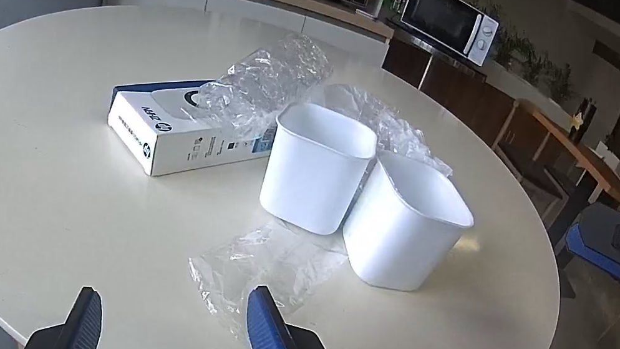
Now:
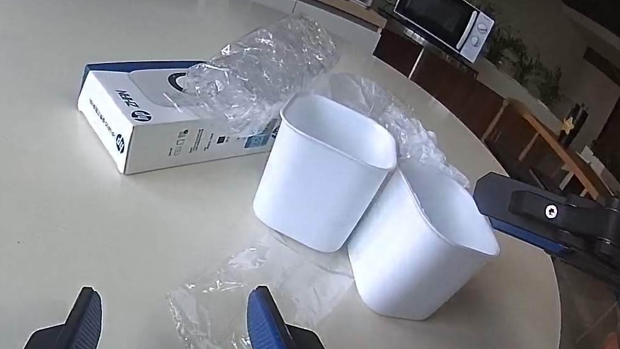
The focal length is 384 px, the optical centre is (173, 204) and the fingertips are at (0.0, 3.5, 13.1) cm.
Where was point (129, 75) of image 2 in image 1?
[151, 94]
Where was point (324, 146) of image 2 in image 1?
[313, 143]
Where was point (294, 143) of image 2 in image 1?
[289, 143]
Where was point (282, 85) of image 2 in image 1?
[279, 97]
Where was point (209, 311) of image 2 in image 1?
[222, 275]
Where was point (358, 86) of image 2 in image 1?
[351, 94]
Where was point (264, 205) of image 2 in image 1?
[268, 197]
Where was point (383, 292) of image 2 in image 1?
[373, 265]
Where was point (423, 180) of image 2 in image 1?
[403, 168]
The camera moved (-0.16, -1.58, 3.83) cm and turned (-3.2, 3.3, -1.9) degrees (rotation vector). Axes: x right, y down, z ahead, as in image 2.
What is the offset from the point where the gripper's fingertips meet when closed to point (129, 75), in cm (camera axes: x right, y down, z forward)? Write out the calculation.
Match in image 1: (151, 94)
Lens distortion: small
Without the rotation = (151, 94) rotated by (3.2, -3.3, 1.9) degrees = (132, 69)
Shift in y = 69 - 75 = -6 px, too small to triangulate
Estimated depth ≈ 22.1 cm
Right of the camera ≈ -2.6 cm
Down from the camera ≈ -7.8 cm
From the fingertips = (right, down, depth) - fingertips = (-2.6, -7.8, 22.1) - (0.0, 3.5, 13.1) = (-2.6, -11.3, 9.0) cm
Between the fingers? no
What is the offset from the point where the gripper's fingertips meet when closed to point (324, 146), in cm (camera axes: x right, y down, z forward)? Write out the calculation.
Match in image 1: (313, 143)
Lens distortion: small
Without the rotation = (313, 143) rotated by (3.2, -3.3, 1.9) degrees = (292, 126)
Shift in x = 292 - 324 = -32 px
Pixels from centre = 292 - 173 = 119 px
Depth = (focal length * move right - pixels from centre * move ahead) / shift = (384 * (-0.16) - 119 * 3.83) / (-32) = (-61.44 - 455.77) / (-32) = -517.21 / (-32) = 16.2 cm
Right of the camera ≈ 6.8 cm
Down from the camera ≈ -2.6 cm
From the fingertips = (right, down, depth) - fingertips = (6.8, -2.6, 16.2) - (0.0, 3.5, 13.1) = (6.8, -6.1, 3.1) cm
Between the fingers? no
